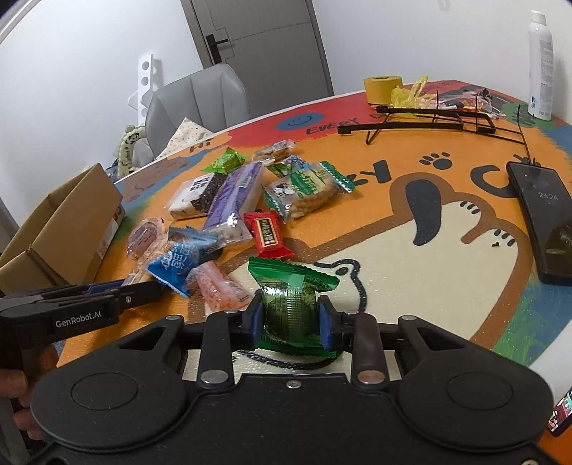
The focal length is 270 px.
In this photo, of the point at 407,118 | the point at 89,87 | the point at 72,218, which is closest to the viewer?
the point at 72,218

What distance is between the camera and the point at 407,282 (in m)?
0.174

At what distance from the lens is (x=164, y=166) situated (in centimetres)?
50.5

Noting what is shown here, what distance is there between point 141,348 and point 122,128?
2.188m

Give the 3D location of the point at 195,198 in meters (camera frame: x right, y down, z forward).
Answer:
(-0.110, -0.043, 0.284)

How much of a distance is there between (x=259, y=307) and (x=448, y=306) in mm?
123

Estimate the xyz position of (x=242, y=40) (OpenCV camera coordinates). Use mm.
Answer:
(-361, -1374, 1495)

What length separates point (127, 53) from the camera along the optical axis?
1.298 meters

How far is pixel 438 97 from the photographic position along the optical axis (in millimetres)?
381

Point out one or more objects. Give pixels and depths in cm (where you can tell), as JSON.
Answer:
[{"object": "black wire rack", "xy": [422, 116]}, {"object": "green snack packet", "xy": [290, 300], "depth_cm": 12.4}, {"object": "phone", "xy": [545, 222]}]

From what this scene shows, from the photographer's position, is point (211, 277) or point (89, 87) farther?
point (89, 87)

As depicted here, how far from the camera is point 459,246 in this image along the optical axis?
18.2 cm

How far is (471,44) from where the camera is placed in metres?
0.493

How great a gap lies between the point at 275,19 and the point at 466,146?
1857 millimetres

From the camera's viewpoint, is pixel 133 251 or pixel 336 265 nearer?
pixel 336 265

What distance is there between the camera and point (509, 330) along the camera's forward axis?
12.2 cm

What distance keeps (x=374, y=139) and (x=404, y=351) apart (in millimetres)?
330

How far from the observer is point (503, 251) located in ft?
0.542
